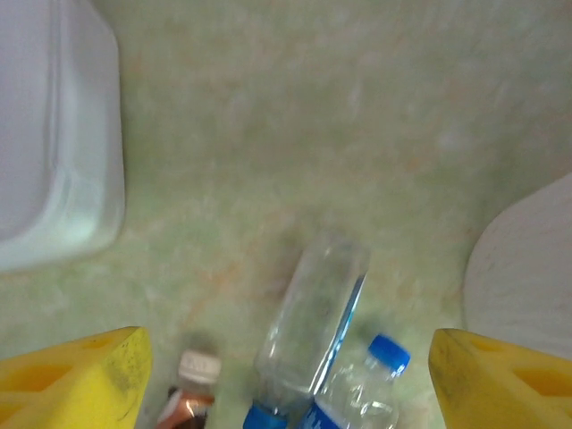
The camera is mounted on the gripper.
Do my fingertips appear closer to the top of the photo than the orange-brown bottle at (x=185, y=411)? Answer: Yes.
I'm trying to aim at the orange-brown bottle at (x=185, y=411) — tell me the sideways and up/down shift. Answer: 0.077 m to the left / 0.180 m down.
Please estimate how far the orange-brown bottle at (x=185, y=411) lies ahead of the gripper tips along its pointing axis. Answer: Roughly 0.083 m.
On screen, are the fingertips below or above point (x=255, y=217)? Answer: Below.
